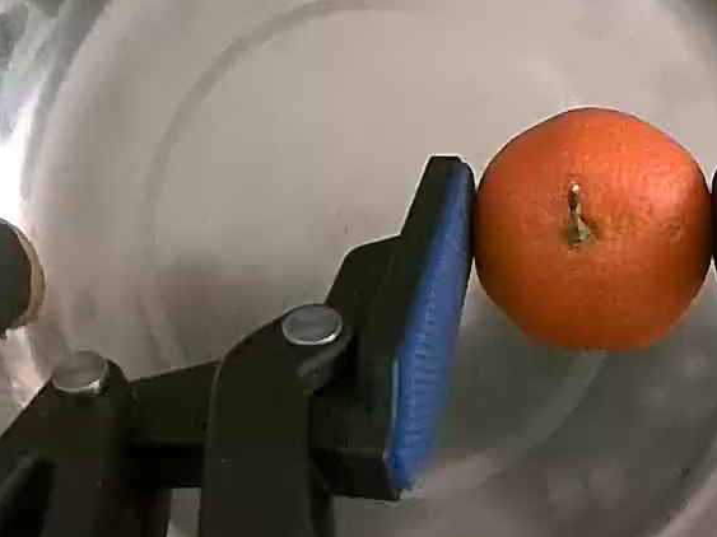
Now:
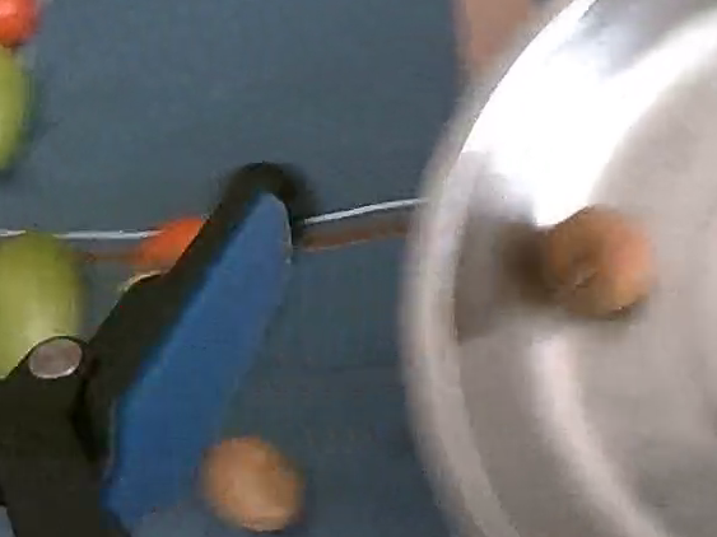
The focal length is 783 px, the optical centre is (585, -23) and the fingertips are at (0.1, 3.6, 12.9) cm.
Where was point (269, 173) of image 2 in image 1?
out of view
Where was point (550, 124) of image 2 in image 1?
out of view
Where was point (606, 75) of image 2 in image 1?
[38, 50]
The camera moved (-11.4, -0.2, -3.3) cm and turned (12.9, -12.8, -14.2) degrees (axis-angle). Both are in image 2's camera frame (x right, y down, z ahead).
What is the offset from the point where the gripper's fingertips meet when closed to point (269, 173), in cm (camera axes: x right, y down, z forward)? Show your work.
In image 1: out of view, so can't triangulate
Estimated depth ≈ 21.0 cm
Right of the camera ≈ -9.2 cm
Down from the camera ≈ 5.7 cm
From the fingertips = (right, down, depth) - fingertips = (-9.2, 5.7, 21.0) - (0.1, 3.6, 12.9) = (-9.3, 2.1, 8.1) cm
Between the fingers? no
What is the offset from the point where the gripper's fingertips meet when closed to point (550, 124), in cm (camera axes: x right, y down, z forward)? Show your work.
In image 1: out of view, so can't triangulate
Estimated depth ≈ 21.3 cm
Right of the camera = (x - centre x) × depth / focal length = (550 - 585) × 21.3 / 783 = -1.0 cm
Down from the camera = (y - centre y) × depth / focal length = (124 - (-23)) × 21.3 / 783 = 4.0 cm
From the fingertips = (right, down, depth) - fingertips = (-1.0, 4.0, 21.3) - (0.1, 3.6, 12.9) = (-1.1, 0.4, 8.4) cm
Between the fingers? no
